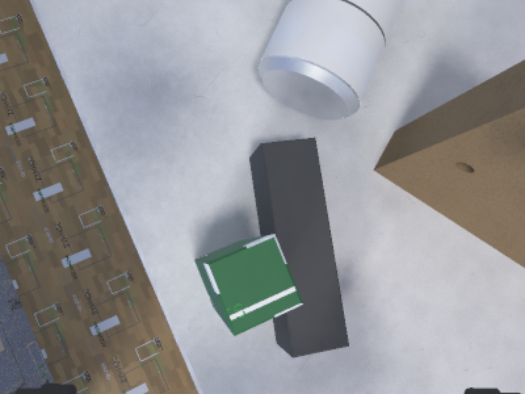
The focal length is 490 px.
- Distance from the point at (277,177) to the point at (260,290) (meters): 0.071
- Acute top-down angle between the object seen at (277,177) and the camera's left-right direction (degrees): 81
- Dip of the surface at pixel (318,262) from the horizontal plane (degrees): 0
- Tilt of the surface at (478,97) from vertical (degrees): 0
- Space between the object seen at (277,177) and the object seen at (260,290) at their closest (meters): 0.004
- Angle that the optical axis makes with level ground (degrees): 78
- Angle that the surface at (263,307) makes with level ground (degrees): 0
